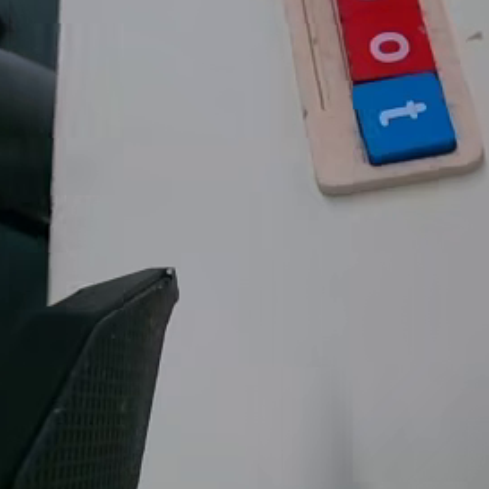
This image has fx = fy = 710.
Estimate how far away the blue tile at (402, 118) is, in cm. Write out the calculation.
Real span ≈ 3.0 cm
Endpoints: (360, 126), (446, 110)
Apparent span = sqrt((446 - 360)^2 + (126 - 110)^2) = 87 px
Depth = focal length * real span / apparent span = 710 * 3.0 / 87 = 24.5 cm
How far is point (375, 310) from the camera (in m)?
0.218
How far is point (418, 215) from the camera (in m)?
0.231
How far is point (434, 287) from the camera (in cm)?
22.1
